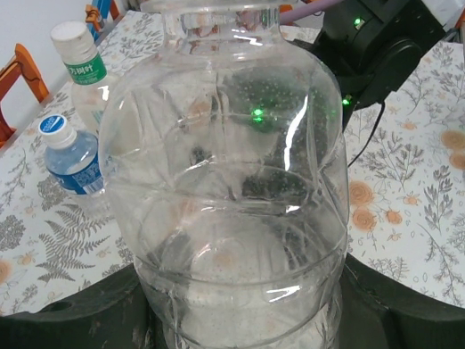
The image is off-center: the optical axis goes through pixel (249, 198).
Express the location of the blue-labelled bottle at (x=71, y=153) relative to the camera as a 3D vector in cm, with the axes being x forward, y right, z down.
(37.4, -19.2, -4.8)
